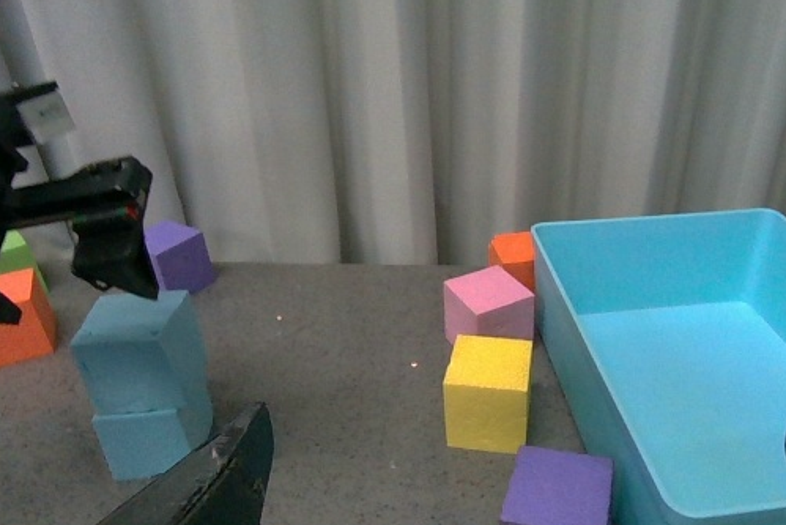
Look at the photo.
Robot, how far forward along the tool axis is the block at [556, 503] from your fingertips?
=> 16.8 cm
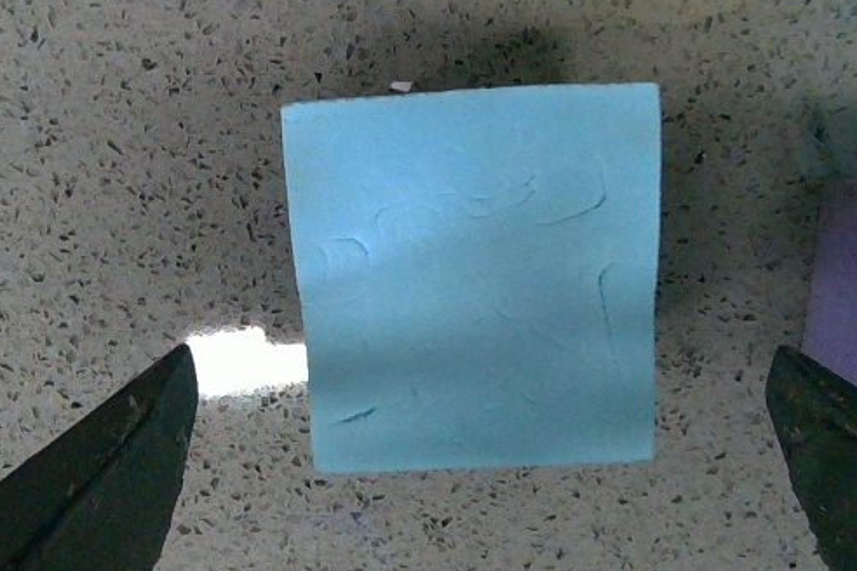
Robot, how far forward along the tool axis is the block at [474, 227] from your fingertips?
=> 1.5 cm
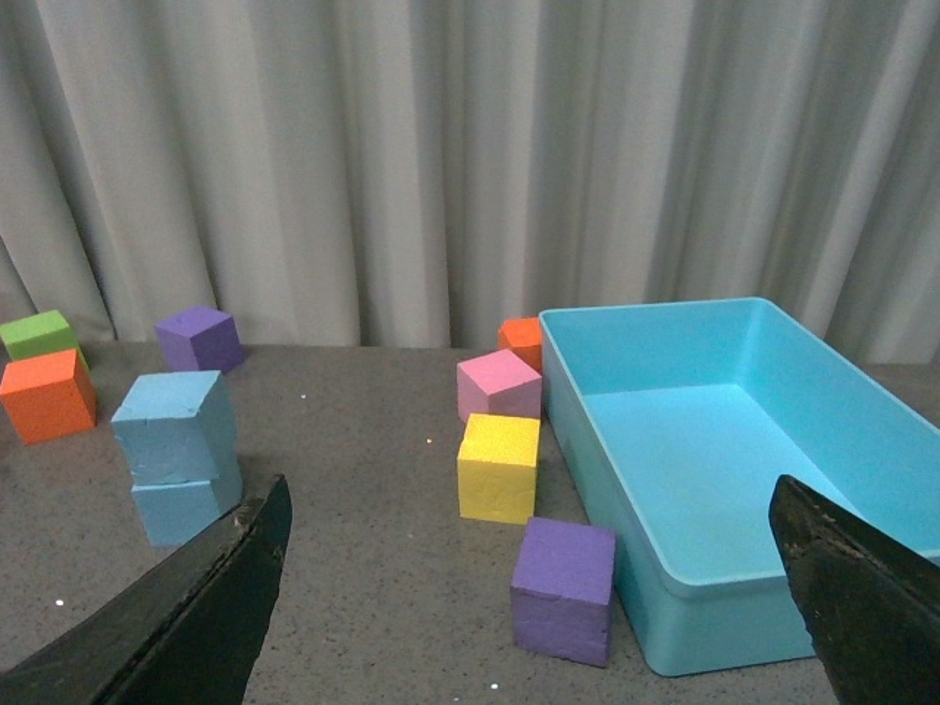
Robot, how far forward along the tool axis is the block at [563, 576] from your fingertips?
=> 16.4 cm
